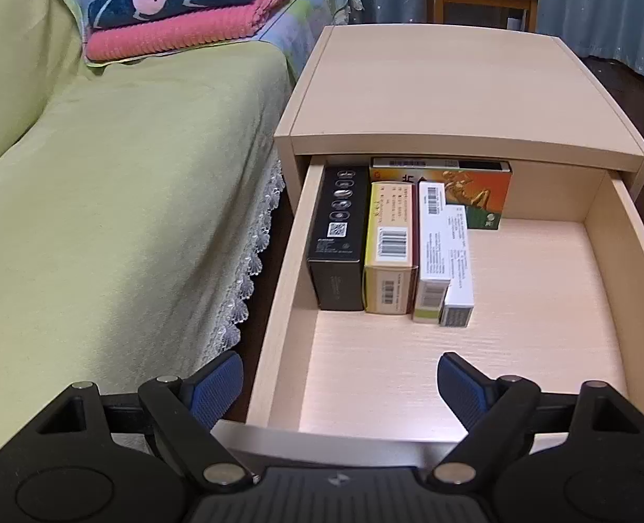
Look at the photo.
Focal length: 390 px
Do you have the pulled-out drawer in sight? Yes
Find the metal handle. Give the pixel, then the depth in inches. I can't see the metal handle here.
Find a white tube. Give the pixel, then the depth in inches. I don't see any white tube in this image.
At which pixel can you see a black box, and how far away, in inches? (337, 235), 13 inches
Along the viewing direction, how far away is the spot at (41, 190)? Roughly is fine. It's 20 inches away.
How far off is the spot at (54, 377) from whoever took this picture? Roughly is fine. It's 12 inches away.
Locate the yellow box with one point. (390, 240)
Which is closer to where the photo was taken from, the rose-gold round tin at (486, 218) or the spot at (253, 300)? I'd need a view that shows the rose-gold round tin, and this one doesn't.
